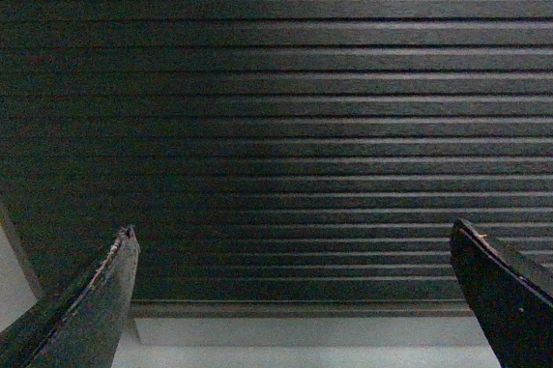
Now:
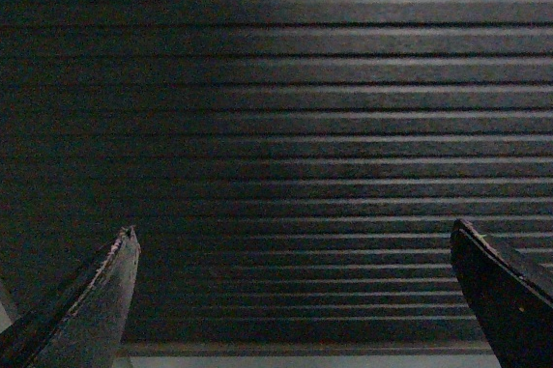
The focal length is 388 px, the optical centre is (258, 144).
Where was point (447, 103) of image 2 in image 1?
[431, 87]
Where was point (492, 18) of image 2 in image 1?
[469, 11]
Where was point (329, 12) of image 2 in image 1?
[326, 5]
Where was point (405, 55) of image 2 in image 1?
[393, 43]
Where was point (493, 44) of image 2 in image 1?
[471, 34]
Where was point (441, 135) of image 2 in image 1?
[427, 116]
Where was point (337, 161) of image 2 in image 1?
[334, 140]
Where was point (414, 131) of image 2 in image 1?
[402, 112]
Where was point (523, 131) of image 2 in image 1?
[500, 112]
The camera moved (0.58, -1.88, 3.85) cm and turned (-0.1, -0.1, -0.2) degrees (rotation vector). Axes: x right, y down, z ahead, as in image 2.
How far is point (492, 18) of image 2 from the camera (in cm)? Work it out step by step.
In image 1: (469, 11)
Lens distortion: small
Corrected for the turn = (469, 11) rotated by (0.1, 0.1, 0.2) degrees = (470, 11)
Shift in x = 470 - 492 = -22 px
Pixels from centre = 470 - 258 = 212 px
Depth = (focal length * move right - pixels from centre * move ahead) / shift = (388 * 0.58 - 212 * 3.85) / (-22) = (225.04 - 816.2) / (-22) = -591.16 / (-22) = 26.9 cm
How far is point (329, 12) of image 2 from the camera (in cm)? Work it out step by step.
In image 1: (326, 5)
Lens distortion: small
Corrected for the turn = (326, 5) rotated by (0.1, 0.1, 0.2) degrees = (327, 4)
Shift in y = 4 - 12 = -8 px, too small to triangulate
Estimated depth: about 26.9 cm
